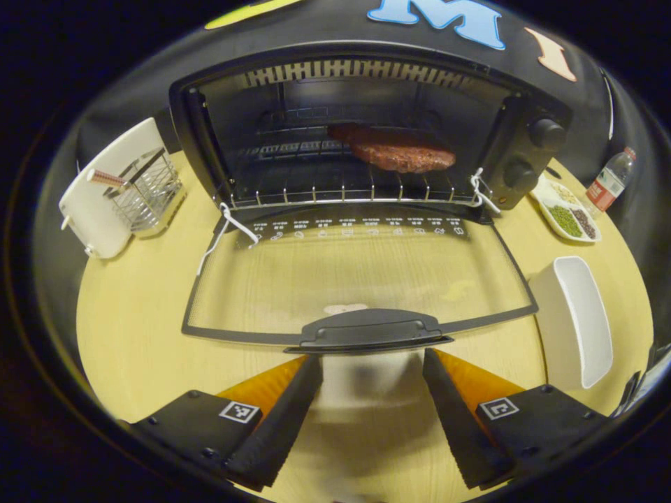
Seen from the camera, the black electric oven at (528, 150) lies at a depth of 12.8 centimetres.
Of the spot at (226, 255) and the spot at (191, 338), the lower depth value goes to the spot at (191, 338).
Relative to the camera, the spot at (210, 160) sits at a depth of 16.6 centimetres.
